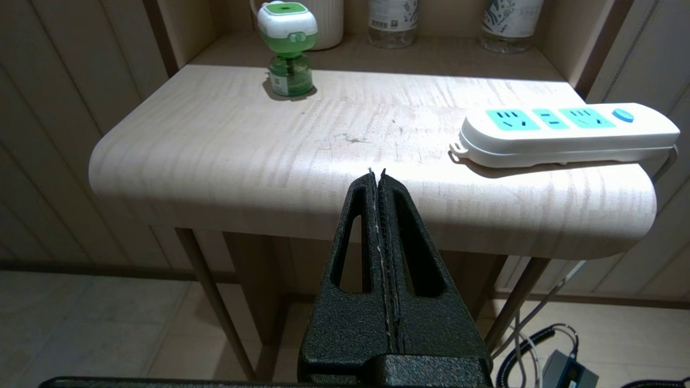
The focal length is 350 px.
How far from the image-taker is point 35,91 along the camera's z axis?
69.3 cm

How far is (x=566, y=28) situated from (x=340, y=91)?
0.26 metres

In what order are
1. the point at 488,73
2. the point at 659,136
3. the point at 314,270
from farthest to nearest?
the point at 314,270, the point at 488,73, the point at 659,136

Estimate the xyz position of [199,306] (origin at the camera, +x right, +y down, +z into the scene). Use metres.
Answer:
(-0.420, 0.315, 1.013)

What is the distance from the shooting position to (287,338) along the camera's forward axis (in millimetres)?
777

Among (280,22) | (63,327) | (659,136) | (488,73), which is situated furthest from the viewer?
(63,327)

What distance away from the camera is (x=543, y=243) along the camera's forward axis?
258 mm

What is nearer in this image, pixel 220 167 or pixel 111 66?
pixel 220 167

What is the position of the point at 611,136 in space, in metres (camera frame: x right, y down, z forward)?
(0.187, -0.044, 0.240)

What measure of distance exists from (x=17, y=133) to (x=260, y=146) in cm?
81.8

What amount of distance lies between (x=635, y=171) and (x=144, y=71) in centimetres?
72.6

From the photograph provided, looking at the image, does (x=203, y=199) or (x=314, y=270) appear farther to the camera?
(x=314, y=270)

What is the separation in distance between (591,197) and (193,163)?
0.952ft

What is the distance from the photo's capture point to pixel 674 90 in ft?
1.69

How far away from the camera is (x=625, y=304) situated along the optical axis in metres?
0.86

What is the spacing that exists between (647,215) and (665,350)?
0.85 metres

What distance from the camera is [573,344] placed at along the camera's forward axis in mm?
787

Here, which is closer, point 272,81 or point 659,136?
point 659,136

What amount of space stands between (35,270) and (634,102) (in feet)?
5.30

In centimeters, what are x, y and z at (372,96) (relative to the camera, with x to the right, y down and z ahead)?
(2.9, -10.3, 35.4)

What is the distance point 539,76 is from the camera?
37.8cm

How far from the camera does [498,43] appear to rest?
0.42 metres

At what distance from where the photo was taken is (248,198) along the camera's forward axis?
0.891 feet
